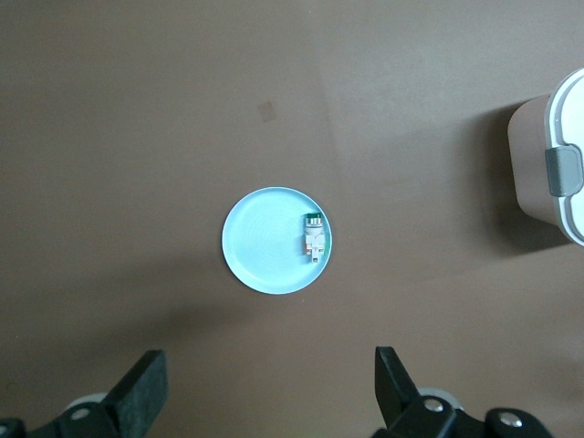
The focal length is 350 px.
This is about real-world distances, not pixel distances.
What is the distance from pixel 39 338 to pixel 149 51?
0.541 metres

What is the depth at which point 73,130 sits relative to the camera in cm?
58.0

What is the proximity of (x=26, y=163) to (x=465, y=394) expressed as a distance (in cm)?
88.5

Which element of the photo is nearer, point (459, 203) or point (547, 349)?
point (459, 203)

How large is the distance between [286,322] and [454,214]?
350mm

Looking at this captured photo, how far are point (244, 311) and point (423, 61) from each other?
520 mm

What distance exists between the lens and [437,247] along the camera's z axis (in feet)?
2.025

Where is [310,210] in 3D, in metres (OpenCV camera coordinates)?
(0.027, -0.021, 0.602)

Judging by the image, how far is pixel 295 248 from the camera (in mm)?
614

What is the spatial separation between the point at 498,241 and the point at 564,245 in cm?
11.8

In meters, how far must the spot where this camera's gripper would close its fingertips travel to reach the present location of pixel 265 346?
0.509

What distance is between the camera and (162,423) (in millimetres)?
668

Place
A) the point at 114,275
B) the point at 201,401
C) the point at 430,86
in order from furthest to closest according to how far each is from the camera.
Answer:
1. the point at 201,401
2. the point at 114,275
3. the point at 430,86

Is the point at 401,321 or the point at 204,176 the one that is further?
the point at 401,321

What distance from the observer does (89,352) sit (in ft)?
2.109

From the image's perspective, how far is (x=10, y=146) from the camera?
22.95 inches

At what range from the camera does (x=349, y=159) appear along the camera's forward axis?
0.592m

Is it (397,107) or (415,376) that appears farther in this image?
(415,376)

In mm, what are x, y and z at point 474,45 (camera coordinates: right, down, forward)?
(288, -286, 564)

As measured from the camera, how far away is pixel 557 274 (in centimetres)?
62.6

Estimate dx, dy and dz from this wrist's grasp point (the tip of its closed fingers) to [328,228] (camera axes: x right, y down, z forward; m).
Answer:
(0.066, -0.053, 0.433)

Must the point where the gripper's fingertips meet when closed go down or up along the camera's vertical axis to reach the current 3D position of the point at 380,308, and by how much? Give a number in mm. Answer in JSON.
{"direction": "down", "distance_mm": 92}

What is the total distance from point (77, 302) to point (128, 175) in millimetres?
250

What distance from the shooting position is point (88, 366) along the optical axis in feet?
2.123

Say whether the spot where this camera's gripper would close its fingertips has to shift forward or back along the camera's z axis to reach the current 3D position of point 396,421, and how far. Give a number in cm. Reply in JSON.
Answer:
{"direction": "back", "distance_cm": 5.9}

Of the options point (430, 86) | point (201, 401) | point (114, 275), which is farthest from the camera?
point (201, 401)

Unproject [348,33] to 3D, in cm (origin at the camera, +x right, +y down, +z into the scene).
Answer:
(8.5, -30.2, 56.0)
